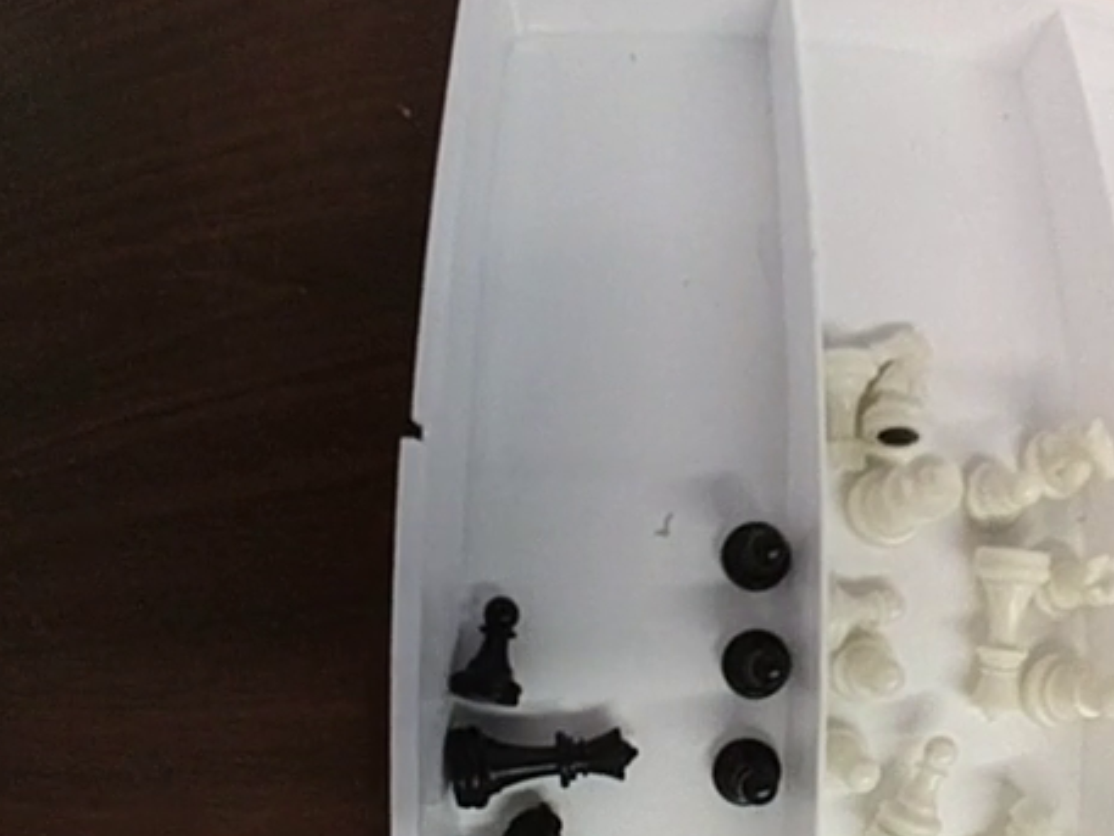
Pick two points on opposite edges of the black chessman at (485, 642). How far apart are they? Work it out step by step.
Real size ≈ 2.2 cm
Edge pixels: (485, 605), (485, 703)
Size in pixels = 703 - 605 = 98 px
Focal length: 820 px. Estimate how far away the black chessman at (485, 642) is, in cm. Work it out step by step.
Depth = focal length * real size / size in pixels = 820 * 2.2 / 98 = 18.4 cm
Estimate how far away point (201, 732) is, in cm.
18.9
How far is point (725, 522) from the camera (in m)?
0.192
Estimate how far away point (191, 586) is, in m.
0.194
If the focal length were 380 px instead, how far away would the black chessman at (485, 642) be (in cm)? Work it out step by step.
Depth = focal length * real size / size in pixels = 380 * 2.2 / 98 = 8.5 cm
